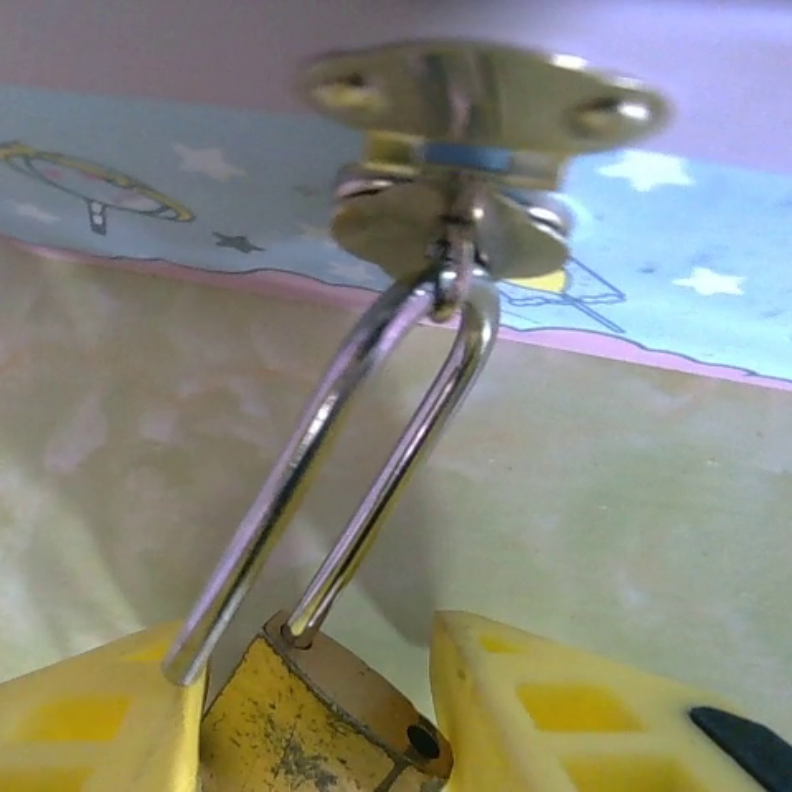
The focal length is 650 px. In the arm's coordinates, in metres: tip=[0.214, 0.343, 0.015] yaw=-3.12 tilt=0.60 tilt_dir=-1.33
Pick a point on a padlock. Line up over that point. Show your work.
Padlock: at (282, 735)
Spot straight below the gripper: (323, 648)
Error right in the picture ≈ -0.004 m
Error up in the picture ≈ -0.008 m
Picture right, in the arm's axes = (cos(yaw), sin(yaw)) = (cos(-3.12), sin(-3.12)) = (-1.000, -0.022)
Picture up, in the arm's axes = (-sin(yaw), cos(yaw)) = (0.022, -1.000)
Move = error right × picture right + error up × picture up = -0.004 × (-1.000, -0.022) + (-0.008) × (0.022, -1.000) = (0.004, 0.008) m
Goal = tip + move = (0.214, 0.343) + (0.004, 0.008) = (0.218, 0.351) m
Distance to move = √(0.004² + 0.008²) = 0.009 m
Lined up before the move (within 0.02 m)? 0.009 < 0.02, so yes
